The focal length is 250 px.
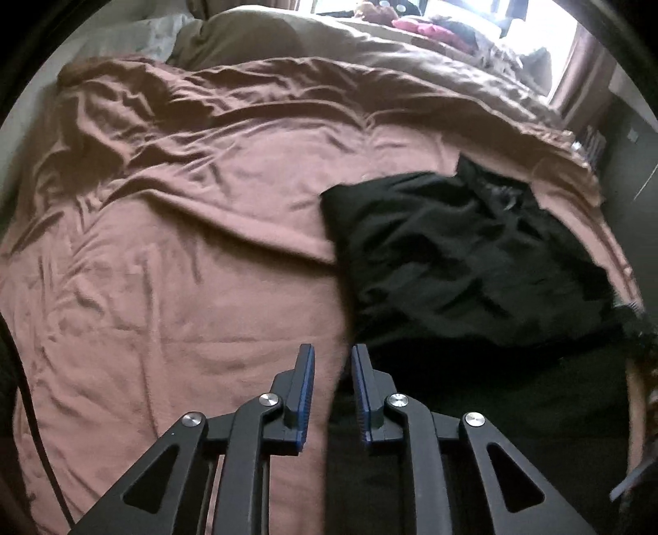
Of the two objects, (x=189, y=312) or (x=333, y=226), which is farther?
(x=333, y=226)

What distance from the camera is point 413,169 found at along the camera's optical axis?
1.046ft

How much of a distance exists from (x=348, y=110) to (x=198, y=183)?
291 millimetres

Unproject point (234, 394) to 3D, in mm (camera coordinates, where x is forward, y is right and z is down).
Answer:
(154, -66, 76)

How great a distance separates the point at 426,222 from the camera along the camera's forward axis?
21.9cm

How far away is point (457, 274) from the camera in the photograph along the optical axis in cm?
19.3

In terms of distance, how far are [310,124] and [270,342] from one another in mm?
351

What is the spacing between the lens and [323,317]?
19.3 cm

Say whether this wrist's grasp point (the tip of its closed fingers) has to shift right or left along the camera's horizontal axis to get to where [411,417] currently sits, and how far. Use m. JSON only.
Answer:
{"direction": "right", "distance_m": 0.026}

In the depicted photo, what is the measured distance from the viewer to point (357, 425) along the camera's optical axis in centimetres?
14.4

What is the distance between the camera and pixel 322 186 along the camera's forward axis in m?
0.275

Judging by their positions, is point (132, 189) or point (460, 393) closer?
point (460, 393)

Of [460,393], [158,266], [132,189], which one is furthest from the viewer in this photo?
[132,189]

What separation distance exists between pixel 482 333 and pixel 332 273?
0.441ft

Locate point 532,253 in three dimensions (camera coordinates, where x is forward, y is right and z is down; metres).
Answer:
(0.238, 0.253, -0.039)

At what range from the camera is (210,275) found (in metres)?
0.199

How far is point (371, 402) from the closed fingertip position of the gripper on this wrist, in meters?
0.056

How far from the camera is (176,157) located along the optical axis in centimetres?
27.5

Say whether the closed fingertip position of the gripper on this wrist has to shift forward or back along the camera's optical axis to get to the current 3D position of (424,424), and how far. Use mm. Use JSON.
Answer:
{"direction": "back", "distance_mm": 66}

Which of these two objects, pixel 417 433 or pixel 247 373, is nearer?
pixel 417 433

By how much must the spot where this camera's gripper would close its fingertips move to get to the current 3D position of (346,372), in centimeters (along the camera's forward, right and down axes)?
(3.5, 1.2, 2.6)

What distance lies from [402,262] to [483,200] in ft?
0.605

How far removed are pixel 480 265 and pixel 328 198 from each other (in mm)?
163

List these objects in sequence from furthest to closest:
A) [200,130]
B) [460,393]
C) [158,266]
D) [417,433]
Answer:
[200,130] → [158,266] → [460,393] → [417,433]

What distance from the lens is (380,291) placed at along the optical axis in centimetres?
17.9

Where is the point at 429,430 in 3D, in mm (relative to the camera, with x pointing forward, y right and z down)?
(62, 30, 44)

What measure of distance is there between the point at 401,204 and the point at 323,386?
17.8 cm
